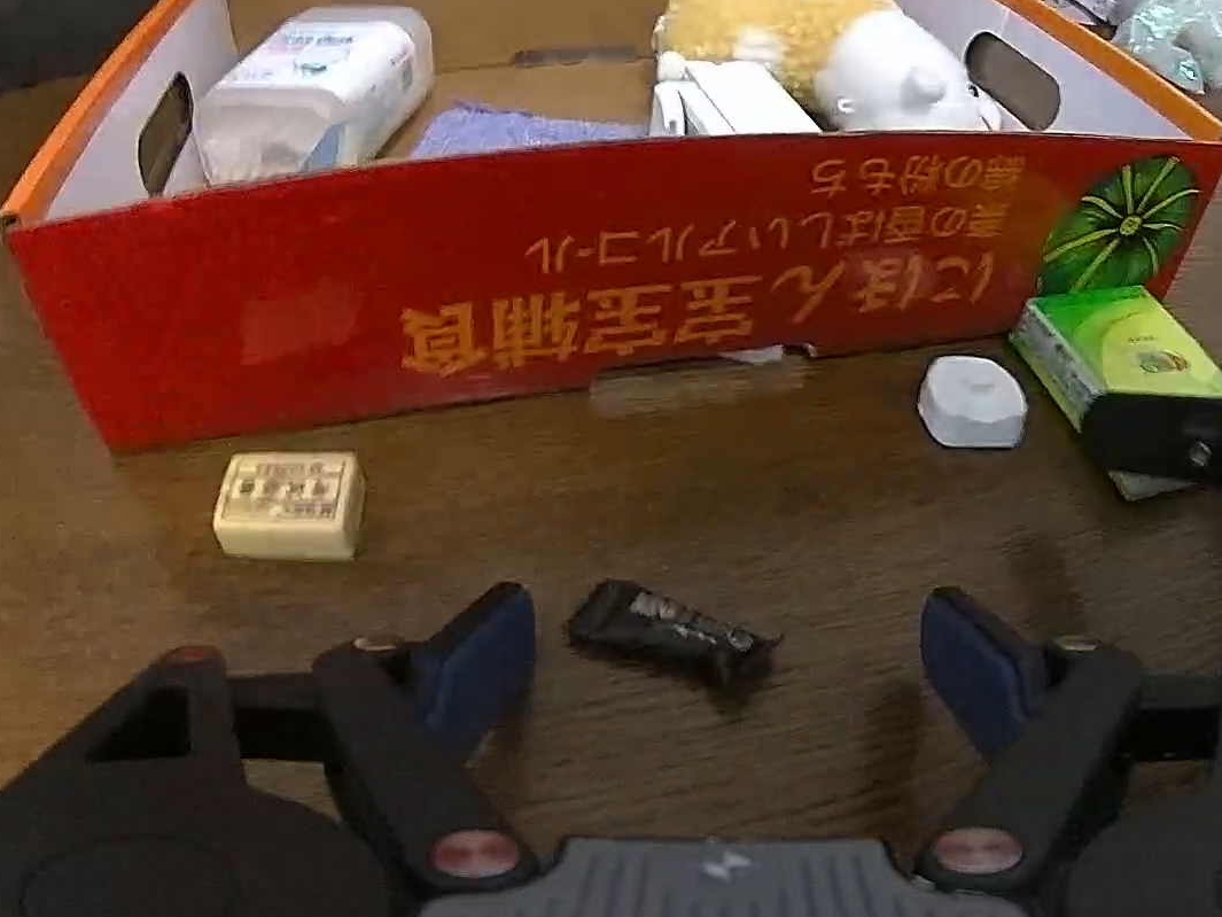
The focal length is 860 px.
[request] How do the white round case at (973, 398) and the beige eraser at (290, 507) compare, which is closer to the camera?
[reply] The beige eraser
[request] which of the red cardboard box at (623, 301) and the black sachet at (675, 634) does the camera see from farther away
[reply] The red cardboard box
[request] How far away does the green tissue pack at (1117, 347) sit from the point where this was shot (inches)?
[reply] Approx. 8.7 inches
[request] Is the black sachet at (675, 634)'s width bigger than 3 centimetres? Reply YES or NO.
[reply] NO
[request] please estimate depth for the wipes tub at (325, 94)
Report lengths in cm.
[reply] Approx. 24.1 centimetres
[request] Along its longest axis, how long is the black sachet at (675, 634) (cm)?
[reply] Approx. 4.0 centimetres
